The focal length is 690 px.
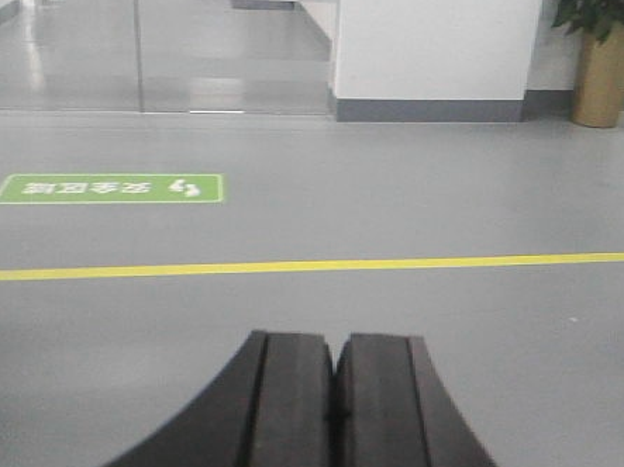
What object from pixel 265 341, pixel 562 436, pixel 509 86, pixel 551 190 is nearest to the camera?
pixel 265 341

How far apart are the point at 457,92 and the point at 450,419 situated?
3574mm

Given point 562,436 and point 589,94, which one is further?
point 589,94

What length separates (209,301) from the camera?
1868 millimetres

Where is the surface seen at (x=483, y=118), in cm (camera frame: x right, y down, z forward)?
(88.4, -59.2, 356.9)

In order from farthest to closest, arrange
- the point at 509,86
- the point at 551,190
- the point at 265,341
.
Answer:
the point at 509,86
the point at 551,190
the point at 265,341

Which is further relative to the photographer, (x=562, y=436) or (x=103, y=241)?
(x=103, y=241)

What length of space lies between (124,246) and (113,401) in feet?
2.460

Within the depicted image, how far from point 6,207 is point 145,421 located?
1265 millimetres

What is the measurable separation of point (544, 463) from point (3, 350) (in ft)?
3.979

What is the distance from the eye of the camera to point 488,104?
140.65 inches

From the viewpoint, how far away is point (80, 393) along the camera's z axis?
1503mm

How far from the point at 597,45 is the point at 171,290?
266.7 centimetres

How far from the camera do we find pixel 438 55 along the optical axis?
134.81 inches

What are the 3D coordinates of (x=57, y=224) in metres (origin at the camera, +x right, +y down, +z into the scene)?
(-0.826, -0.030, 2.272)

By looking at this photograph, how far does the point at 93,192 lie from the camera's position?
8.299 feet

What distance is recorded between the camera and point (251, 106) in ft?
11.192

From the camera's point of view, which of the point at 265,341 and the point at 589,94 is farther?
the point at 589,94

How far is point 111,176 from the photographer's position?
8.823 feet

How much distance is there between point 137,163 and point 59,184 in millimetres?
346

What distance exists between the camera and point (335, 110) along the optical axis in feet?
11.304

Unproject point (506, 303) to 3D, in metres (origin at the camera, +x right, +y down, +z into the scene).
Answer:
(0.544, 0.195, 1.942)

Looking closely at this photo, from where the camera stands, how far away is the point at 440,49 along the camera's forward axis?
11.206 feet
